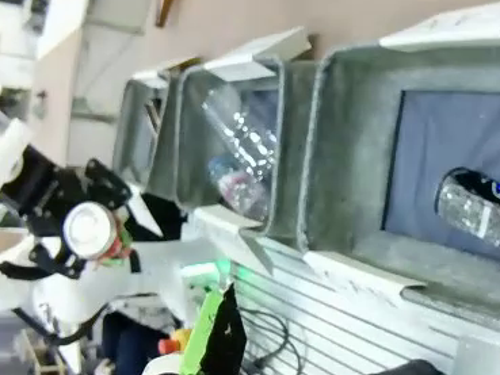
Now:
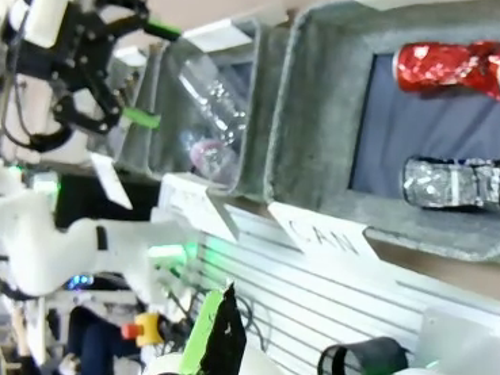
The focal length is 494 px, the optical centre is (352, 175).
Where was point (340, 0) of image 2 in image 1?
[366, 44]
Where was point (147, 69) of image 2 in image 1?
[168, 99]
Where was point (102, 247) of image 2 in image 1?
[135, 269]
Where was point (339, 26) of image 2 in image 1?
[365, 63]
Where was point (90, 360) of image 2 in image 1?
[124, 366]
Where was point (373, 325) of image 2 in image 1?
[408, 348]
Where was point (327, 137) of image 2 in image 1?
[358, 178]
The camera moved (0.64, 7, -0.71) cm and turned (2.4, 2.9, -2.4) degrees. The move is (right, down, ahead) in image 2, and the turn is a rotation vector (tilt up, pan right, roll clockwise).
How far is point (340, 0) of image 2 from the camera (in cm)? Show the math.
Same point in image 1: (366, 44)
Lens distortion: too large to triangulate
Depth ≈ 47.3 cm
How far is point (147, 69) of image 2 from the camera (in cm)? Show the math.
Same point in image 1: (168, 99)
Lens distortion: too large to triangulate
Depth ≈ 79.9 cm
